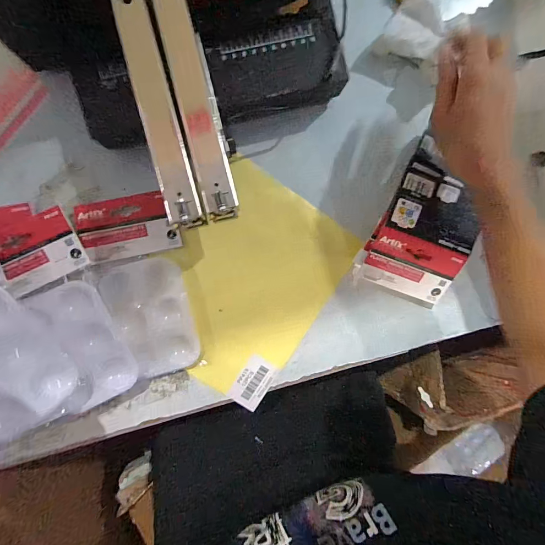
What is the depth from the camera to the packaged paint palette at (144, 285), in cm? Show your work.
Edges: (118, 198), (168, 373)
Actual size across the line of sight ≈ 19.4 cm
Size in the image = √((168 − 118)² + (373 − 198)²) = 182 px
Focal length ≈ 320 px
Distance from the camera = focal length × actual size / size in the image = 320 × 19.4 / 182 = 34.1 cm
